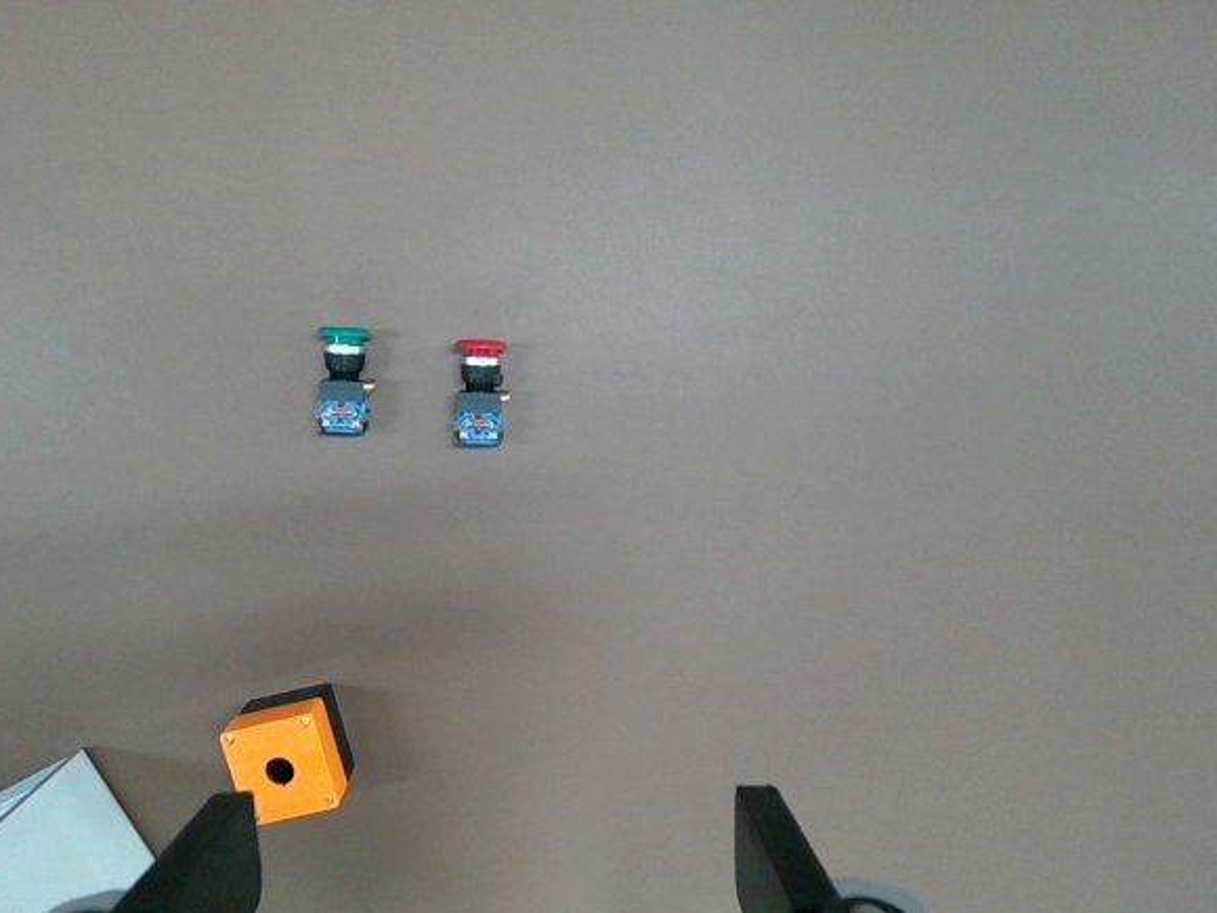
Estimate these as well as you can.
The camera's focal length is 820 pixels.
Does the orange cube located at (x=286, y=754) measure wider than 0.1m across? no
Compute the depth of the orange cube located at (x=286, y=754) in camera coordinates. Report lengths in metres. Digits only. 0.609
